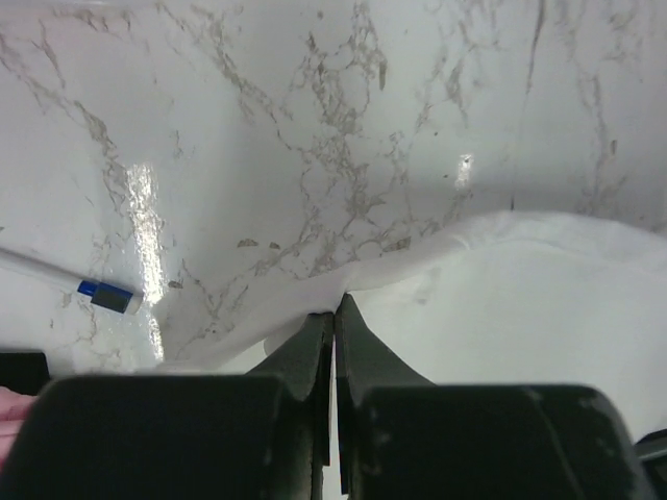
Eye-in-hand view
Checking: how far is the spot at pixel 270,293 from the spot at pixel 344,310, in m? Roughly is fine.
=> 0.22 m
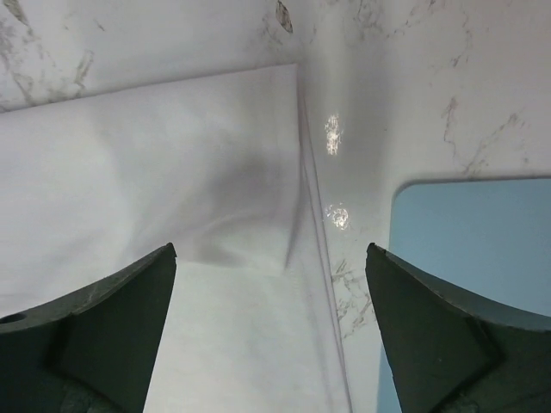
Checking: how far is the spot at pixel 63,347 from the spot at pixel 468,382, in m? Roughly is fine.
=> 0.09 m
